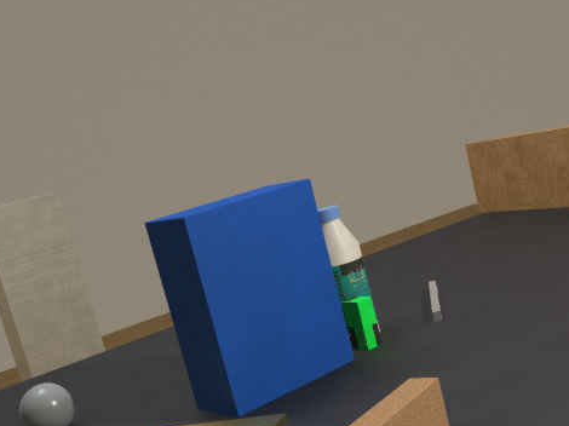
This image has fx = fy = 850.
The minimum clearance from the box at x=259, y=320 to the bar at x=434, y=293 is 13 centimeters.
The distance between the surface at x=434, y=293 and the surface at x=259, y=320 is 31 centimeters.
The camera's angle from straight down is 85 degrees.
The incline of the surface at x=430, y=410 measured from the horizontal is 90 degrees.
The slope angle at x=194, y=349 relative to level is 90 degrees.
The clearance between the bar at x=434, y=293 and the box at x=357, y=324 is 8 centimeters.
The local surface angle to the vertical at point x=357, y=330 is 1 degree.
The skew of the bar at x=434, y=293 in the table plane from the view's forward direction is 10 degrees.
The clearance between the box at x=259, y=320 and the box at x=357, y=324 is 3 centimeters.
